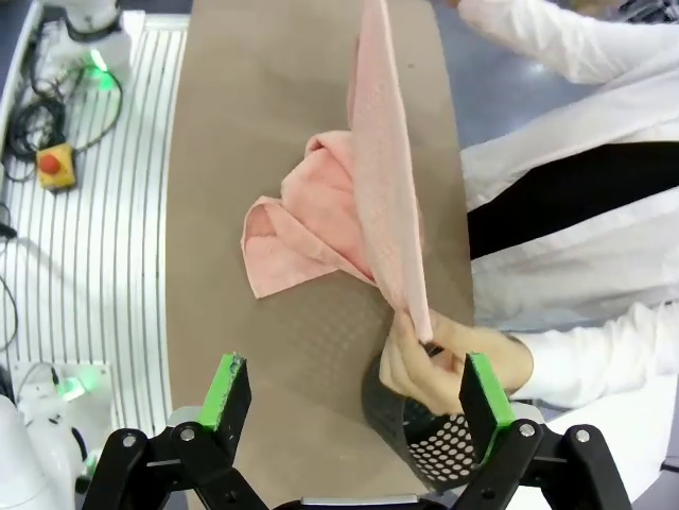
Q: Identify whichever of the spot at pixel (183, 390) and the spot at pixel (457, 242) lies farther from the camera.
A: spot at pixel (457, 242)
Q: What's the 3D distance the spot at pixel (333, 31) to the spot at pixel (183, 390) in millimetres?
A: 769
Q: what is distance of the spot at pixel (268, 231) to the camera
Measure in millimetres.
A: 632
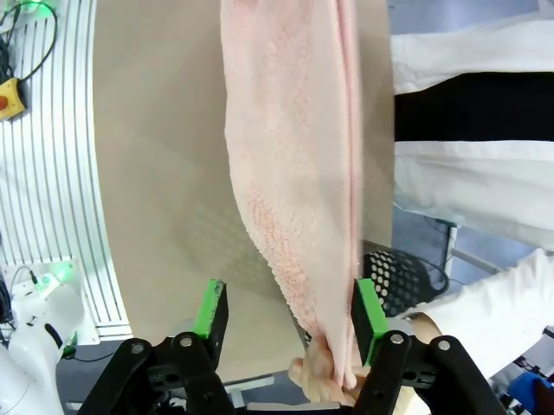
Q: What's the 3D distance the spot at pixel (50, 235) to the spot at pixel (428, 289) in millimetres?
A: 810
Q: what is distance of the spot at pixel (389, 268) to the camera
Measure in millimetres.
A: 597
